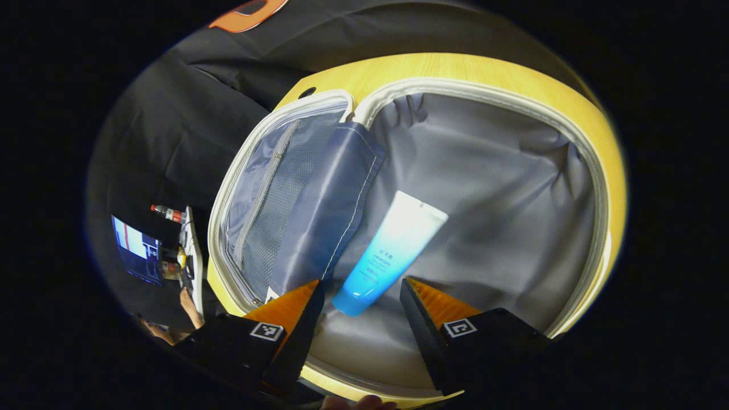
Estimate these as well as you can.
In the real scene, the spot at 372,135 and the spot at 477,295 are separated by 17.0 cm, point to point.
Of the two, the spot at 274,311 and the spot at 361,308, the farther is the spot at 361,308.
The straight-line distance between the spot at 361,308 and the spot at 274,311 is 7.4 cm.
The spot at 372,135 has a depth from the camera of 13.6 cm.
In this photo, of the spot at 225,285 and the spot at 477,295, the more distant one is the spot at 225,285.
The real-world distance between the spot at 510,247 and the spot at 347,266 is approximately 13.9 cm.
Seen from the camera, the spot at 347,266 lies at a depth of 14.5 cm.
